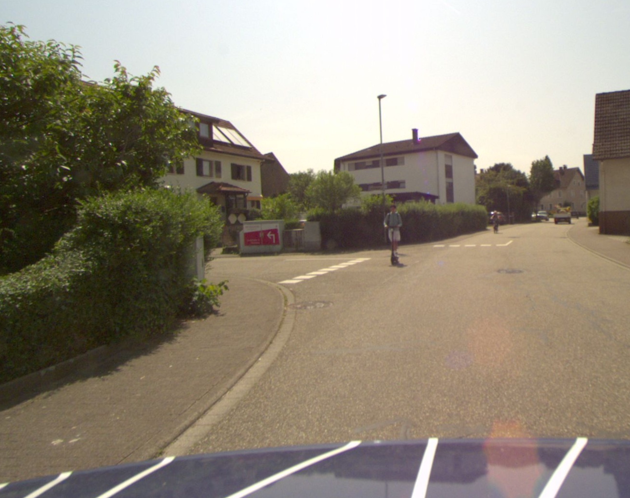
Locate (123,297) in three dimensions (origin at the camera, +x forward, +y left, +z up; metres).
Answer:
(5.93, 2.07, -0.54)

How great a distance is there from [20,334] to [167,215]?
2.41m

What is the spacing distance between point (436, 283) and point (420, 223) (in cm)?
1354

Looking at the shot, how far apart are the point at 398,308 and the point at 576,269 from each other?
624 cm

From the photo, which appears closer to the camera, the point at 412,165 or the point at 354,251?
the point at 354,251

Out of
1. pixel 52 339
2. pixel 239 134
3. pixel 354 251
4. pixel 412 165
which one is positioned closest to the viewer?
pixel 52 339

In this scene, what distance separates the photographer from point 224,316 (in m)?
8.24

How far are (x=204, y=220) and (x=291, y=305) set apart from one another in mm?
2303

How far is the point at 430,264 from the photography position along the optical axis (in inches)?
560

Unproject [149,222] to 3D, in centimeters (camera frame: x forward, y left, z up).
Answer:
(644, 199, 36)

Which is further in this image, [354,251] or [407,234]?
[407,234]

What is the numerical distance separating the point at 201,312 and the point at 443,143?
147 feet

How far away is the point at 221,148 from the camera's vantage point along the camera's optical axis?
119 feet

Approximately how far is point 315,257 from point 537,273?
10643 mm

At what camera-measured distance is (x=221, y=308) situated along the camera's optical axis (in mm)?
9024

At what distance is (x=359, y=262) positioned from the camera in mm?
16187

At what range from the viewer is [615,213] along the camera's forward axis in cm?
2184

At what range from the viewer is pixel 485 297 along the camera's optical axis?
8165 mm

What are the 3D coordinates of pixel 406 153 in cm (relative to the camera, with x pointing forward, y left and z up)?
(5131, -1113, 1141)

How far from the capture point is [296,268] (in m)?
15.6

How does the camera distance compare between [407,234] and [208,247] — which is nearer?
[208,247]

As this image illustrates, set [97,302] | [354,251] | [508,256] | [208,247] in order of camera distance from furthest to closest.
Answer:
1. [354,251]
2. [508,256]
3. [208,247]
4. [97,302]

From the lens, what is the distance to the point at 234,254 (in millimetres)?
24738
